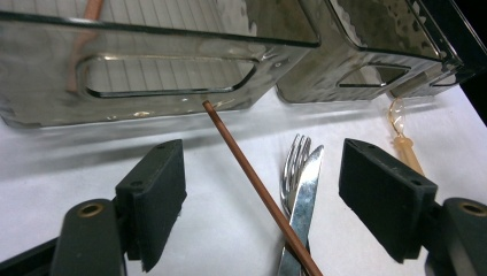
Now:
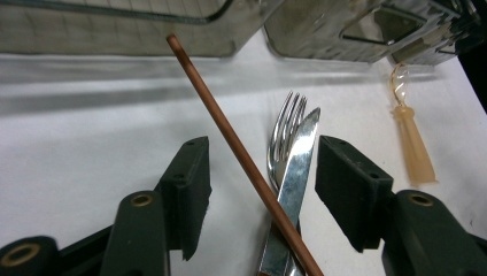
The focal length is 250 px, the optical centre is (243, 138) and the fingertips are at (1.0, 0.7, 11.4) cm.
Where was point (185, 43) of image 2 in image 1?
[215, 103]
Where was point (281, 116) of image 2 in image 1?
[291, 154]
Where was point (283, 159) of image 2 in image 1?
[293, 189]
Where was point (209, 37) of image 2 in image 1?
[233, 98]
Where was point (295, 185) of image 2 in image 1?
[304, 211]
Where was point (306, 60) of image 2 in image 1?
[310, 103]
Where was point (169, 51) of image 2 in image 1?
[202, 109]
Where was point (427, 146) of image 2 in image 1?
[427, 173]
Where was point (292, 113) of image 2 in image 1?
[299, 151]
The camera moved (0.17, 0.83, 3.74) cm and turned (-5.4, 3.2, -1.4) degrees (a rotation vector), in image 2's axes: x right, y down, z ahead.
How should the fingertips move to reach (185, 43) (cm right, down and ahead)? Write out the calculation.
Same point in image 1: (215, 103)
Lens distortion: small
Without the rotation = (215, 103) rotated by (5.4, -3.2, 1.4) degrees = (201, 77)
Shift in y = 77 - 43 = 34 px
Pixels from centre = 77 - 138 = -61 px
Depth = (focal length × move down - pixels from centre × move ahead) / shift = (250 × 0.83 - (-61) × 3.74) / 34 = (207.5 - (-228.14)) / 34 = 435.64 / 34 = 12.8 cm
Right of the camera = (x - centre x) × depth / focal length = (185 - 243) × 12.8 / 250 = -3.0 cm
Down from the camera = (y - centre y) × depth / focal length = (43 - 138) × 12.8 / 250 = -4.9 cm
From the fingertips = (right, down, depth) - fingertips = (-3.0, -4.9, 12.8) - (1.0, 0.7, 11.4) = (-4.0, -5.6, 1.4) cm
Would the fingertips close on that exact spot? no
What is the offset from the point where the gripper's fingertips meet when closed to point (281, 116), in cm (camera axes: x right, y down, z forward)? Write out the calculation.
Same point in image 1: (291, 154)
Lens distortion: small
Without the rotation = (291, 154) rotated by (5.4, -3.2, 1.4) degrees = (276, 131)
Shift in y = 131 - 116 = 15 px
Pixels from centre = 131 - 138 = -7 px
Depth = (focal length × move down - pixels from centre × move ahead) / shift = (250 × 0.83 - (-7) × 3.74) / 15 = (207.5 - (-26.18)) / 15 = 233.68 / 15 = 15.6 cm
Right of the camera = (x - centre x) × depth / focal length = (281 - 243) × 15.6 / 250 = 2.4 cm
Down from the camera = (y - centre y) × depth / focal length = (116 - 138) × 15.6 / 250 = -1.4 cm
From the fingertips = (right, down, depth) - fingertips = (2.4, -1.4, 15.6) - (1.0, 0.7, 11.4) = (1.4, -2.1, 4.2) cm
Would the fingertips close on that exact spot? no
